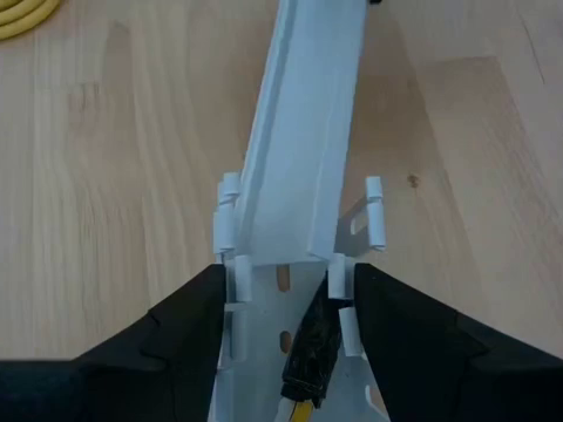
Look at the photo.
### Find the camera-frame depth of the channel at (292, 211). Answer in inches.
4.3 in

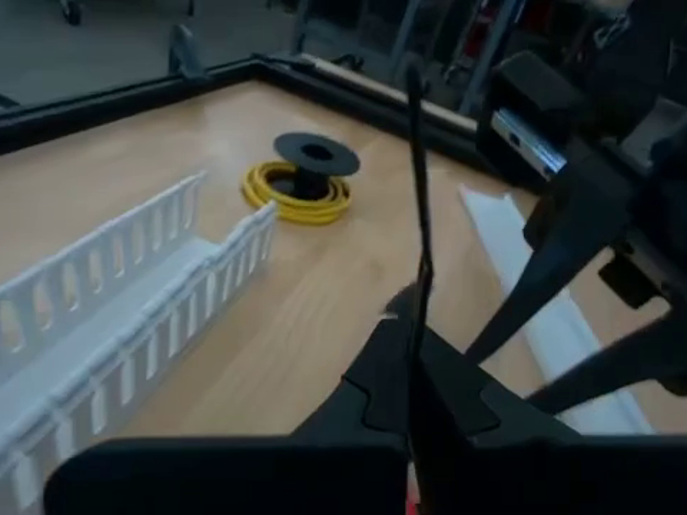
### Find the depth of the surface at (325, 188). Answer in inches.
14.7 in

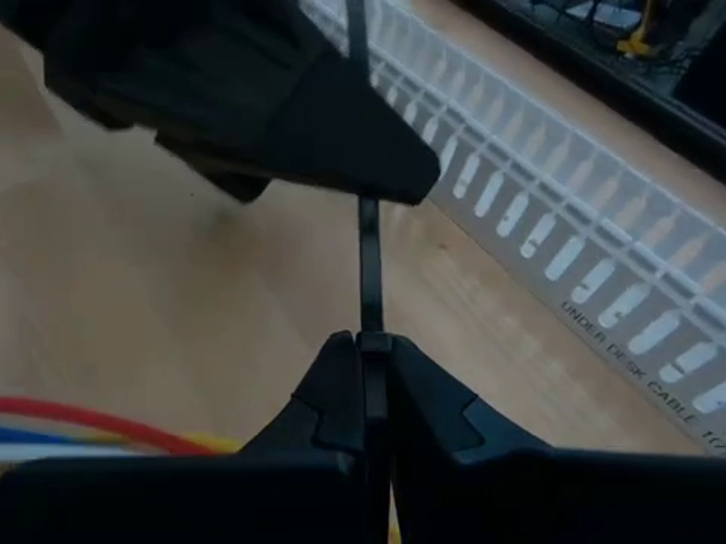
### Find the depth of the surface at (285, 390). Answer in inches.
6.7 in

